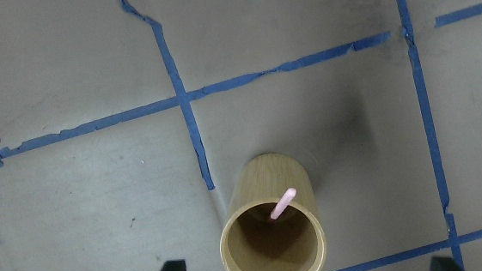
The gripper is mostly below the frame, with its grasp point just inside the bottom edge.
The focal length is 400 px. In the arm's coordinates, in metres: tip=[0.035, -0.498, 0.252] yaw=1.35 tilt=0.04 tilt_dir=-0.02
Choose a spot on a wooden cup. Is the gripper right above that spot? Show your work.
Wooden cup: at (273, 258)
Spot straight below the gripper: (287, 146)
Offset right in the picture: about -0.015 m
Offset up in the picture: about -0.086 m
Picture right, in the arm's axes = (cos(yaw), sin(yaw)) = (cos(1.35), sin(1.35)) = (0.219, 0.976)
Picture up, in the arm's axes = (-sin(yaw), cos(yaw)) = (-0.976, 0.219)
Move = offset right * picture right + offset up * picture up = -0.015 * (0.219, 0.976) + (-0.086) * (-0.976, 0.219) = (0.081, -0.033) m
New position = tip + move = (0.035, -0.498) + (0.081, -0.033) = (0.116, -0.531) m
Distance to move = sqrt(0.081^2 + (-0.033)^2) = 0.087 m
Lined up (within 0.02 m)? 0.087 >= 0.02, so no
